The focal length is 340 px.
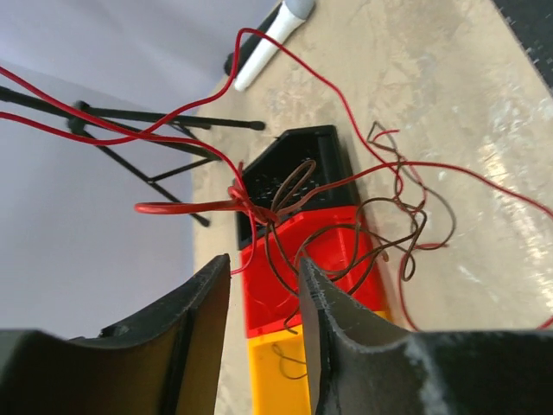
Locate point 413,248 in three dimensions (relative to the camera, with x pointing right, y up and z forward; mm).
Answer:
(140, -41, 358)

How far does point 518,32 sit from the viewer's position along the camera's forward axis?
30.9cm

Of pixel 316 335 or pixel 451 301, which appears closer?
pixel 316 335

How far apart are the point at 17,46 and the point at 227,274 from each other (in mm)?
918

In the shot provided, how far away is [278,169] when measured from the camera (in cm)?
49.0

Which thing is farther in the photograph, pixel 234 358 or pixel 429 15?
pixel 234 358

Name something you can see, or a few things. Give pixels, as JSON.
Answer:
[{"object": "red bin", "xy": [340, 259]}, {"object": "knot", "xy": [257, 210]}]

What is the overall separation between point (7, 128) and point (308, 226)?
2.347ft

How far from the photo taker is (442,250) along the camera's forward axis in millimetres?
333

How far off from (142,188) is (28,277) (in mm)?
305

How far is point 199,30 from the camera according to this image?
754mm

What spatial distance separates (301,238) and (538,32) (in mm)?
315

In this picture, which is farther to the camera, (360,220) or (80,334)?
(80,334)

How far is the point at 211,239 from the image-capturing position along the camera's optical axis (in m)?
0.738

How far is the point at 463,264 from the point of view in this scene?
0.315 meters

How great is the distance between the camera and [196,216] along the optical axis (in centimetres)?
74.2

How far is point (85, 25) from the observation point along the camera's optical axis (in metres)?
0.717

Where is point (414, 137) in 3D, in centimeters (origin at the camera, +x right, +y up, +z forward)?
(15.0, 8.3, 38.0)
